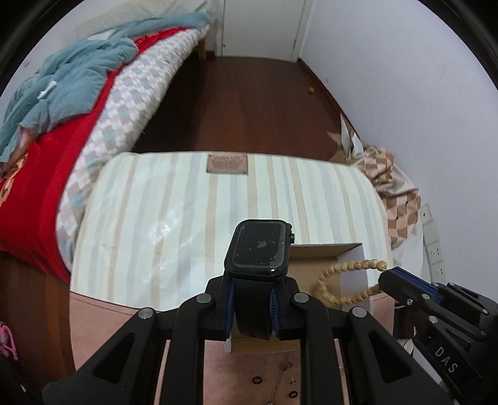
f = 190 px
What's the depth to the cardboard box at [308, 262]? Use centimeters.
27.4 cm.
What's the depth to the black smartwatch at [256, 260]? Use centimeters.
9.3 cm.
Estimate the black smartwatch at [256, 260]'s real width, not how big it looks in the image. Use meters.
0.027 m.
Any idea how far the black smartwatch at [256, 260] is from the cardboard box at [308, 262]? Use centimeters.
20.7 cm.
